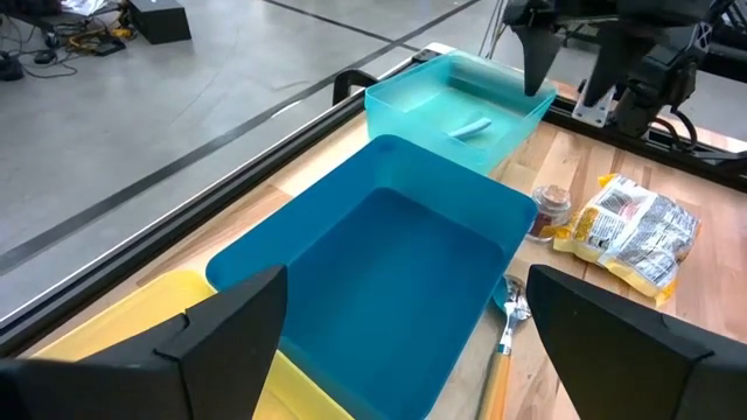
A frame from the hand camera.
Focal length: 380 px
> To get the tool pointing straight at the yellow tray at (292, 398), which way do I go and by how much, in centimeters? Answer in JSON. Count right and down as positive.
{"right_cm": -6.8, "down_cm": 15.0}
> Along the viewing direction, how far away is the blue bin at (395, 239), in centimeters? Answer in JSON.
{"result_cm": 40.4}
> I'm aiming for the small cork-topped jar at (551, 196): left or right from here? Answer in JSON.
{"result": "right"}
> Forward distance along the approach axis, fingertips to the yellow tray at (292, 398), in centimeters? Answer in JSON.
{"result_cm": 10.1}
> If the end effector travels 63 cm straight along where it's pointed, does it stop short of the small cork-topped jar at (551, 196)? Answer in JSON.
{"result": false}
